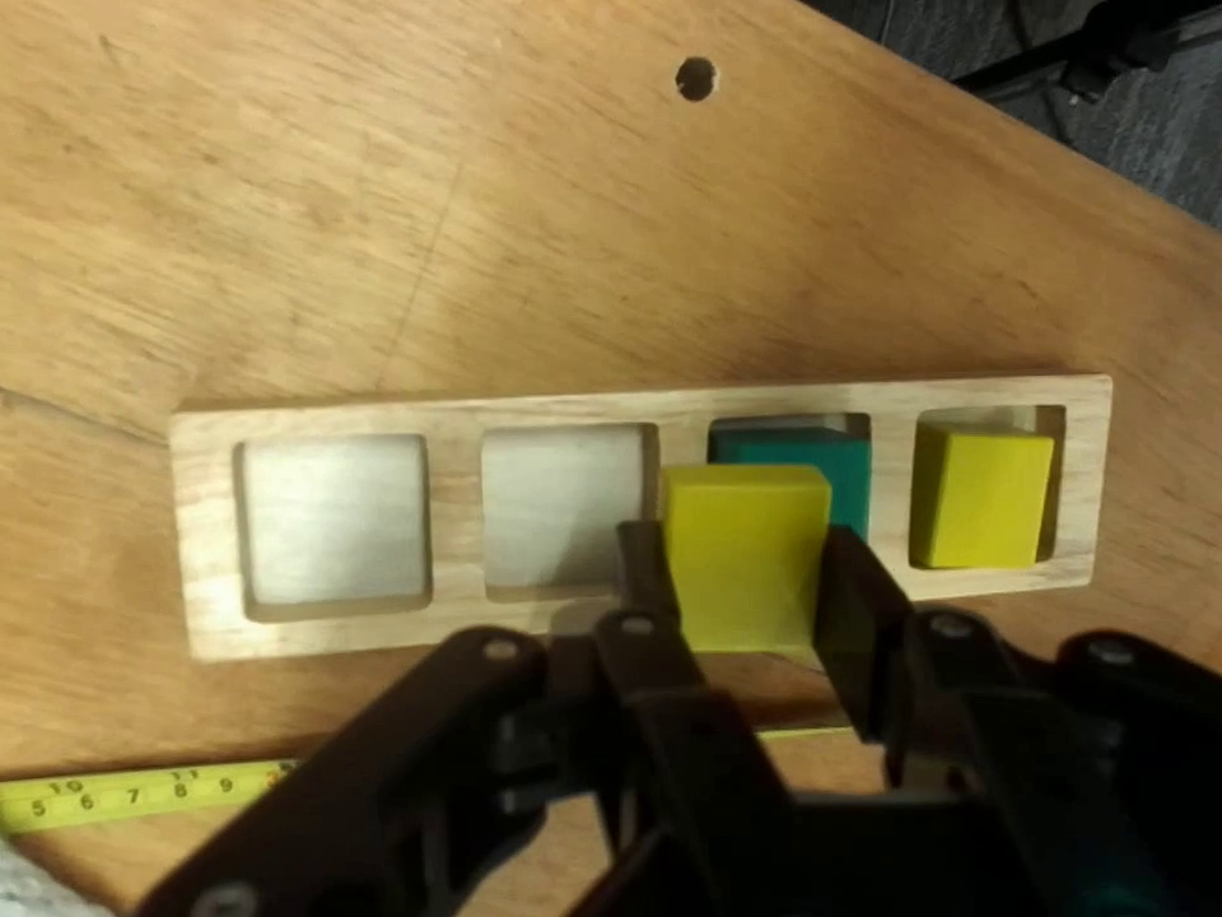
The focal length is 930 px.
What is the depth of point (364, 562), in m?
0.205
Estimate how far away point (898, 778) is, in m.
0.128
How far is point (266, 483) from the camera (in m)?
0.198
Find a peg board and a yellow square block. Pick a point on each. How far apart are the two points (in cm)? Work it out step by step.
Peg board: pixel (242, 628), depth ≈ 19.6 cm
Yellow square block: pixel (978, 466), depth ≈ 21.3 cm
Difference in the image plane ≈ 16.5 cm
Depth difference = 21.3 - 19.6 = 1.7 cm
Straight-line distance = √(difference in the image plane² + depth difference²) = √(16.5² + 1.7²) = 16.6 cm
